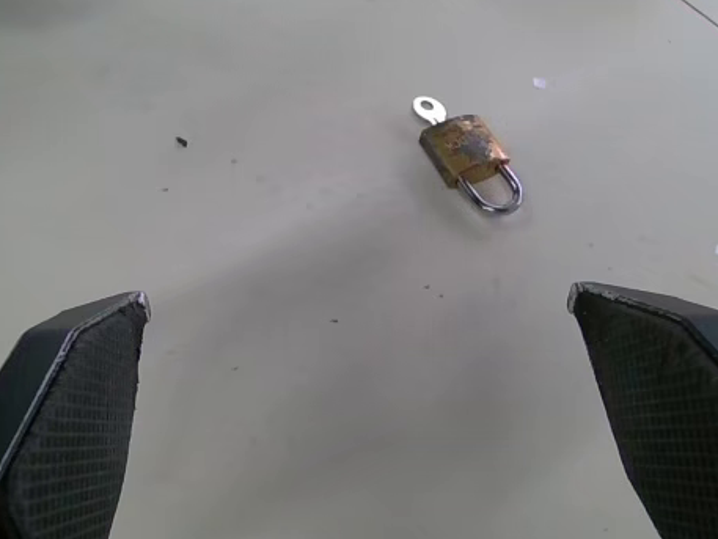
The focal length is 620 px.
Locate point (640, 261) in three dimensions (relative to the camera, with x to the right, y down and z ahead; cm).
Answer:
(8.3, -0.2, 19.3)

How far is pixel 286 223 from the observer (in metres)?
0.187

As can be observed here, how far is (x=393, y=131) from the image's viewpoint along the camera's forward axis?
0.688 feet

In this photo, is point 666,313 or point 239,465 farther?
point 239,465

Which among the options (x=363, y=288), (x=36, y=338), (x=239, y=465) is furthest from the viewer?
(x=363, y=288)

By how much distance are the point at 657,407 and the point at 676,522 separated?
1.4 cm

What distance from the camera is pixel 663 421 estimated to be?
0.267 feet

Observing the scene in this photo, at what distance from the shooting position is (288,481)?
0.130m

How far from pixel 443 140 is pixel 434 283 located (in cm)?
5.3

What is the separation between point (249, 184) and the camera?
193mm

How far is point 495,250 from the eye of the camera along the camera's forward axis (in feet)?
0.619

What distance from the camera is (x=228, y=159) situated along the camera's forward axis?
0.197 metres

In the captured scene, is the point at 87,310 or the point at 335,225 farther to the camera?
the point at 335,225

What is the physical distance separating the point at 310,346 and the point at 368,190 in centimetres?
5.9

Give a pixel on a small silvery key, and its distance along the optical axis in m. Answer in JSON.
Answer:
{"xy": [432, 107], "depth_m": 0.216}

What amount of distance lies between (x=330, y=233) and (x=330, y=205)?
11mm

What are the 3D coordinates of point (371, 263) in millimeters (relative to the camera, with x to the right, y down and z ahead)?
(3, -2, 182)

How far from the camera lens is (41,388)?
64 millimetres
